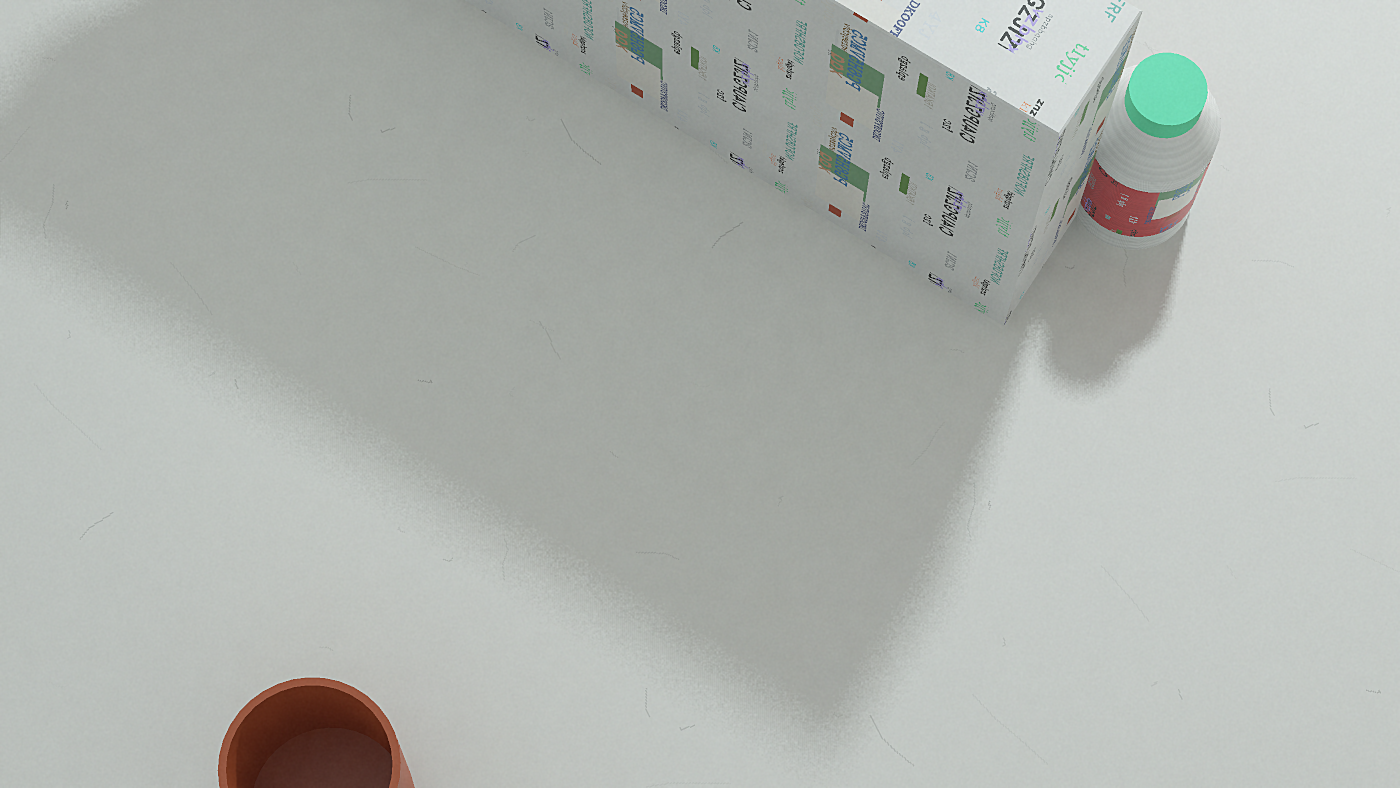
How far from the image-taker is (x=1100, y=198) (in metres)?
1.314

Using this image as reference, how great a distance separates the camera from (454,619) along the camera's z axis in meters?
1.299

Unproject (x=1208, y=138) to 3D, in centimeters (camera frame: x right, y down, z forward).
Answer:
(19.7, -9.9, 127.6)

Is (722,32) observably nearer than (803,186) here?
Yes

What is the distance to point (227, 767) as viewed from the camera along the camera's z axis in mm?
1204

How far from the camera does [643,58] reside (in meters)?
1.316

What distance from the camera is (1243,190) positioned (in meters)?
1.357

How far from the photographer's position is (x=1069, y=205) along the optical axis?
1.306m

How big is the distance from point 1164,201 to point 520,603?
29.9cm

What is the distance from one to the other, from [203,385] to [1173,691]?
0.405 metres

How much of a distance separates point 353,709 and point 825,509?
209 mm

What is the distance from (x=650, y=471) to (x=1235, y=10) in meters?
0.317

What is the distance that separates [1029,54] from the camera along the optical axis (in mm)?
1154

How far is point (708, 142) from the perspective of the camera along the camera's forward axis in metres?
1.355

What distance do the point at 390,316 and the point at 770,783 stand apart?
24.5 cm

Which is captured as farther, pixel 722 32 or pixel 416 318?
pixel 416 318

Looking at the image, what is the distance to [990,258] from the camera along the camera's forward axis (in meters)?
1.282

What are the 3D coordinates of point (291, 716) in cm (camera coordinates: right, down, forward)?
(-15.5, 12.2, 125.0)

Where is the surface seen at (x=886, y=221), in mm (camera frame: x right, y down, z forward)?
(74, -69, 1314)

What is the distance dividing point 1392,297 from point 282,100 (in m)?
0.463
